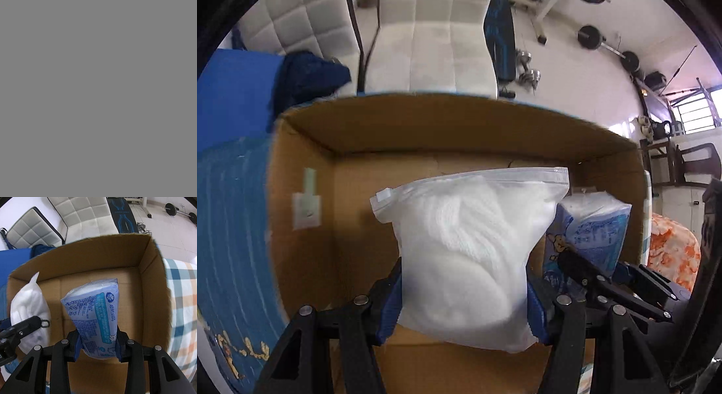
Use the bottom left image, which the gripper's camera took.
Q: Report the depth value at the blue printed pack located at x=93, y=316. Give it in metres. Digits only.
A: 0.081
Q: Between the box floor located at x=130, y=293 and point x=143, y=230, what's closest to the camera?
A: box floor located at x=130, y=293
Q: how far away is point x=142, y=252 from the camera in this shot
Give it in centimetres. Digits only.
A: 13.7
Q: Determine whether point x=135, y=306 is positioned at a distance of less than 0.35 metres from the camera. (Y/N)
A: Y
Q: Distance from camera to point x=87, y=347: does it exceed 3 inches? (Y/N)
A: Y
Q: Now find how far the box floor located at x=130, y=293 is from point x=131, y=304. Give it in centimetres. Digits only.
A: 2.3
